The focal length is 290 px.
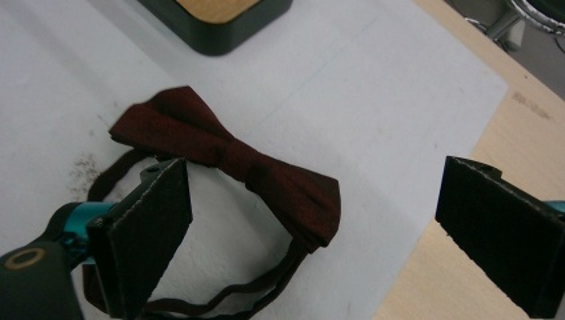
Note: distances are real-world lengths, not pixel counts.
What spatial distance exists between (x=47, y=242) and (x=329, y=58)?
203mm

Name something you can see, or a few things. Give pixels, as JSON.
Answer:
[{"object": "dark red bow tie", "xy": [227, 156]}]

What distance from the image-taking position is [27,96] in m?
0.16

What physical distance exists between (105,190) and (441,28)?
0.964 feet

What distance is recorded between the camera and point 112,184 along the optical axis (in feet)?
0.49

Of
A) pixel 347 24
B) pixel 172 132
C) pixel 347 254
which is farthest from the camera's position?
pixel 347 24

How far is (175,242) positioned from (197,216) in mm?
74

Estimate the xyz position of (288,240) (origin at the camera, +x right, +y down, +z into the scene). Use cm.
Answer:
(0.3, 4.6, 16.3)

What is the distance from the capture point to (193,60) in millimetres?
189

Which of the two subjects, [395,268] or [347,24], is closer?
[395,268]

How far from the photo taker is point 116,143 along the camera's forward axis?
159 millimetres

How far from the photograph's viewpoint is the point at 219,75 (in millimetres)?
190

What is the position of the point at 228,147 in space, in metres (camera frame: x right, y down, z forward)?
(-0.026, -0.006, 0.143)

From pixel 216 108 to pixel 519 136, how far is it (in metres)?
0.27

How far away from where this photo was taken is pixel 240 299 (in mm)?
146

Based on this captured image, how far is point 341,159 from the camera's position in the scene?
0.620 feet

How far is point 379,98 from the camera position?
215mm

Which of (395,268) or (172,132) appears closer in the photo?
(172,132)
